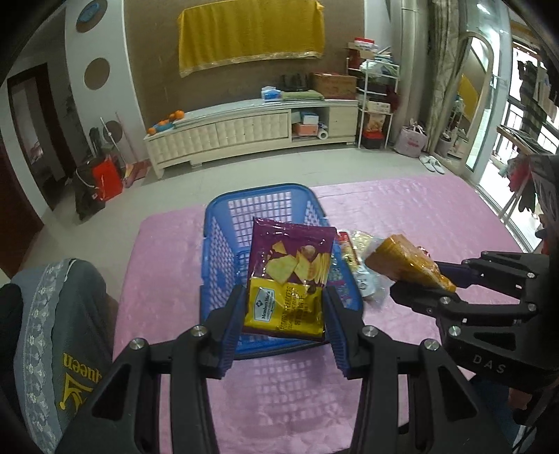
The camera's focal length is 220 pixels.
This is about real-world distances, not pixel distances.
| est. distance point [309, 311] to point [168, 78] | 6.5 ft |
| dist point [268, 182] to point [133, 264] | 3.5 ft |
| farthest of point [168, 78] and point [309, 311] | point [168, 78] |
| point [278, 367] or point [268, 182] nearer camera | point [278, 367] |
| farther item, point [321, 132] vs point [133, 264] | point [321, 132] |
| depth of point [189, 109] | 4.9 ft |
